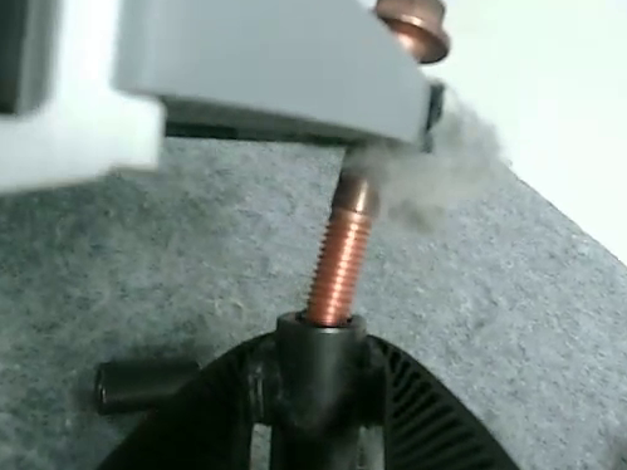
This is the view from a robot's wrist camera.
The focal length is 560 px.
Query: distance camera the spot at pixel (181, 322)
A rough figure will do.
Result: 24 cm
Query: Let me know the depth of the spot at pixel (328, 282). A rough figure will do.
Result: 11 cm
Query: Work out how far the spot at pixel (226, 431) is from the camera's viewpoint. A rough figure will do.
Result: 9 cm
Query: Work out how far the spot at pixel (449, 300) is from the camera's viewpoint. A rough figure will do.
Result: 32 cm
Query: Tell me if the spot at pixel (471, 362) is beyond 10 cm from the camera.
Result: Yes
